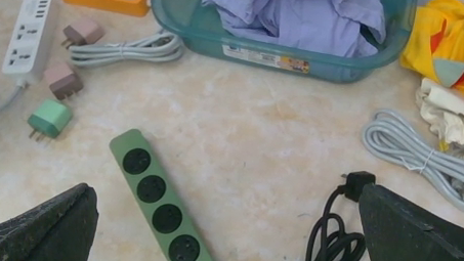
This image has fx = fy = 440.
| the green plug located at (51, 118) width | 4.7 cm |
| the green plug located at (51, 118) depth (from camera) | 61.3 cm |
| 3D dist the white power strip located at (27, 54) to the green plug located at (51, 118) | 12.9 cm |
